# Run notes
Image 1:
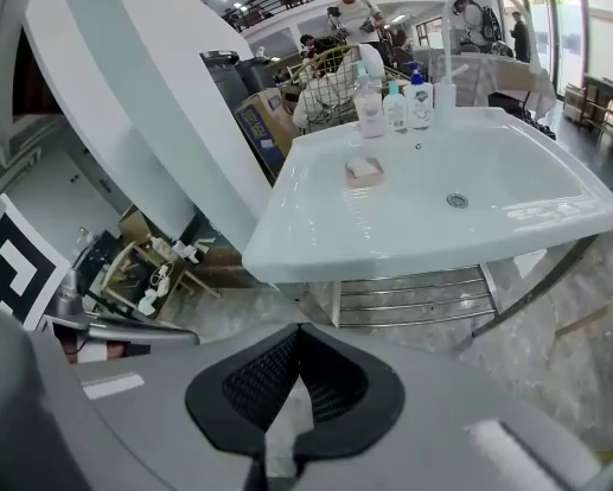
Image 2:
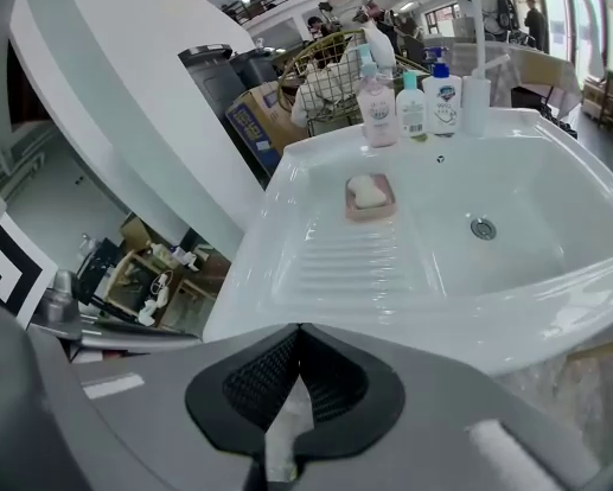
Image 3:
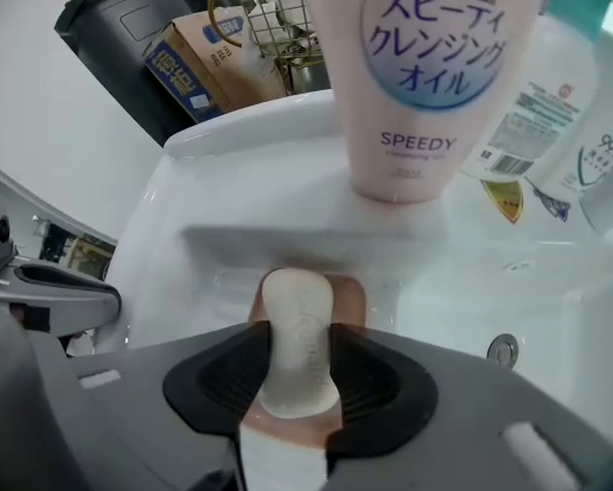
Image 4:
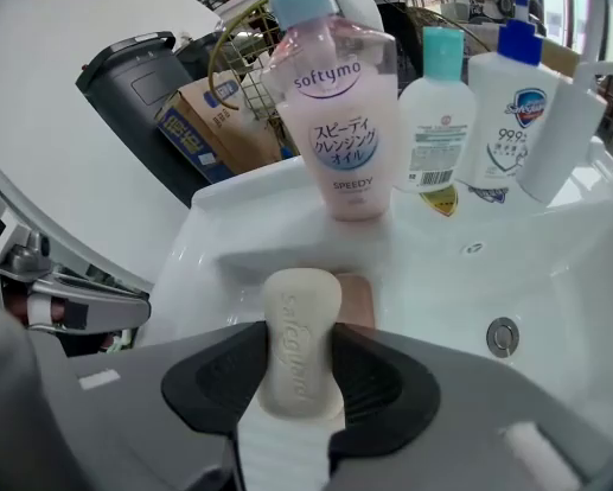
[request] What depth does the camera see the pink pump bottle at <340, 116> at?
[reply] approximately 7.6 centimeters
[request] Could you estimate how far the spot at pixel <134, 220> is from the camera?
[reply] approximately 31.1 centimeters
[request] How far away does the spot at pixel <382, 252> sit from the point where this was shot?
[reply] approximately 15.9 centimeters
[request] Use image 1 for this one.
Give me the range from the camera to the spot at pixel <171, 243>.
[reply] approximately 123.4 centimeters
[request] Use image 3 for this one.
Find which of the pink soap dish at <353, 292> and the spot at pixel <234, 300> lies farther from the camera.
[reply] the spot at pixel <234, 300>
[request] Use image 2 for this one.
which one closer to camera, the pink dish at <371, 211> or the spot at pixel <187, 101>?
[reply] the pink dish at <371, 211>
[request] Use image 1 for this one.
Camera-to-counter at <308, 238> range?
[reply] approximately 24.7 centimeters
